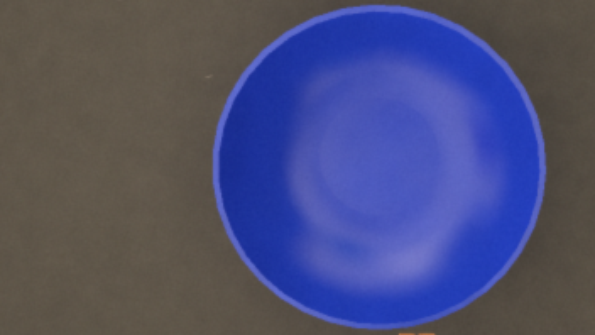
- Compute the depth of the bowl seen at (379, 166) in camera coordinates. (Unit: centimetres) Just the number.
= 37.1
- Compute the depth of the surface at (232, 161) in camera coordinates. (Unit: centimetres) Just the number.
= 34.8
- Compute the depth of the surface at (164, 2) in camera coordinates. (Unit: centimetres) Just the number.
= 37.0
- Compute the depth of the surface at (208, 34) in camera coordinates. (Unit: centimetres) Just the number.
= 37.0
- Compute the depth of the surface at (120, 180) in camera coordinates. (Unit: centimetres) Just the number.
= 39.6
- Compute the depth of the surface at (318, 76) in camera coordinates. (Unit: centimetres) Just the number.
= 35.6
